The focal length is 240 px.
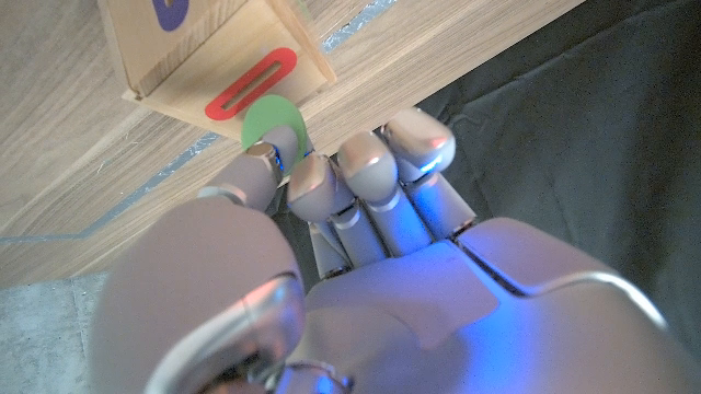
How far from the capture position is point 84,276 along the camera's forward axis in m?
0.54

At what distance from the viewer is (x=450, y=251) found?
0.07 metres

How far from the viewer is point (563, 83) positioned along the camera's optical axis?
1.370 ft

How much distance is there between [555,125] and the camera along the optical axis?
1.373ft

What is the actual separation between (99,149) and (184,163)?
0.09 metres

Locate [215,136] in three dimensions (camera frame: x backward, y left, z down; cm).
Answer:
(-31.6, 16.9, -8.0)

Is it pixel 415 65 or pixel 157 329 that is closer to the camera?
pixel 157 329

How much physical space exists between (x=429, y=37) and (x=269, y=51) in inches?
10.96

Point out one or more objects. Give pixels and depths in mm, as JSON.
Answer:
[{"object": "wooden box", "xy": [208, 49], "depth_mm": 115}, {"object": "coin", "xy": [266, 118], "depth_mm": 123}]

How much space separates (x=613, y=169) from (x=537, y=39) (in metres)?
0.24

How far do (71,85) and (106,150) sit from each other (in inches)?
3.50

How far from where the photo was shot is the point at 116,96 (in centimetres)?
21.4

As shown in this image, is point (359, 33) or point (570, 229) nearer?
point (359, 33)

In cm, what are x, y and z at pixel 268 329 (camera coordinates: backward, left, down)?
(-4.6, 1.4, 2.2)

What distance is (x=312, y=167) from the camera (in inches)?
3.35

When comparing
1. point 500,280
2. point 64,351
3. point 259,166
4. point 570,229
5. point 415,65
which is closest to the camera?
point 500,280

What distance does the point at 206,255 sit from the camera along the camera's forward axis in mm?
49

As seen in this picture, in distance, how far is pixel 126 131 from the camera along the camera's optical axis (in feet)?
0.83
